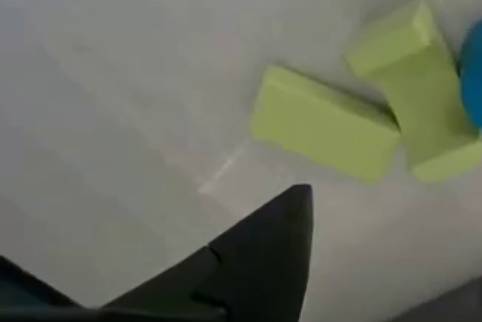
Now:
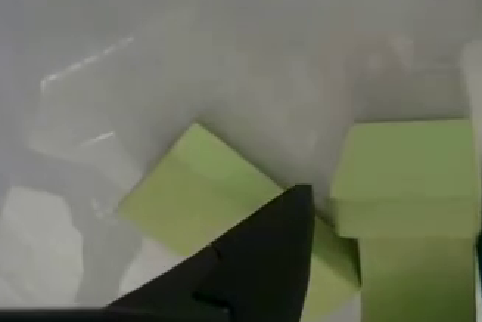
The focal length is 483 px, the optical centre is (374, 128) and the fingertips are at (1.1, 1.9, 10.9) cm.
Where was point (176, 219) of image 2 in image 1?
[290, 128]
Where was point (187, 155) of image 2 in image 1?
[275, 81]
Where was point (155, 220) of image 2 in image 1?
[278, 133]
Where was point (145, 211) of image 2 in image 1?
[268, 130]
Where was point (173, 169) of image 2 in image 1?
[270, 92]
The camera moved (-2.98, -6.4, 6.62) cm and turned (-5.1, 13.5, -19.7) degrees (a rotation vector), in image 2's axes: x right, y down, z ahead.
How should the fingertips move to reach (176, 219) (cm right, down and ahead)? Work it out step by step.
Same point in image 1: (290, 128)
Lens distortion: small
With the camera's turn undone = (290, 128) rotated by (5.1, -13.5, 19.7) degrees = (180, 33)
Parallax in y = 33 - 219 = -186 px
Pixels from centre = 33 - 128 = -95 px
Depth = (focal length · move down - pixels from centre · move ahead) / parallax = (483 · (-6.4) - (-95) · 6.62) / (-186) = (-3091.2 - (-628.9)) / (-186) = -2462.3 / (-186) = 13.2 cm
Right of the camera = (x - centre x) · depth / focal length = (176 - 374) · 13.2 / 483 = -5.4 cm
Down from the camera = (y - centre y) · depth / focal length = (219 - 128) · 13.2 / 483 = 2.5 cm
Offset = (right, down, depth) - fingertips = (-5.4, 2.5, 13.2) - (1.1, 1.9, 10.9) = (-6.5, 0.6, 2.3) cm
Would closing now pinch that exact spot? no
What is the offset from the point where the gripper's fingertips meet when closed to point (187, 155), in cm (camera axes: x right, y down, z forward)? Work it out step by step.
Same point in image 1: (275, 81)
Lens distortion: small
With the camera's turn undone = (275, 81) rotated by (5.1, -13.5, 19.7) degrees = (180, -22)
Parallax in y = -22 - 155 = -177 px
Pixels from centre = -22 - 128 = -150 px
Depth = (focal length · move down - pixels from centre · move ahead) / parallax = (483 · (-6.4) - (-150) · 6.62) / (-177) = (-3091.2 - (-993)) / (-177) = -2098.2 / (-177) = 11.9 cm
Right of the camera = (x - centre x) · depth / focal length = (187 - 374) · 11.9 / 483 = -4.6 cm
Down from the camera = (y - centre y) · depth / focal length = (155 - 128) · 11.9 / 483 = 0.7 cm
Offset = (right, down, depth) - fingertips = (-4.6, 0.7, 11.9) - (1.1, 1.9, 10.9) = (-5.7, -1.2, 1.0) cm
Would closing now pinch that exact spot? no
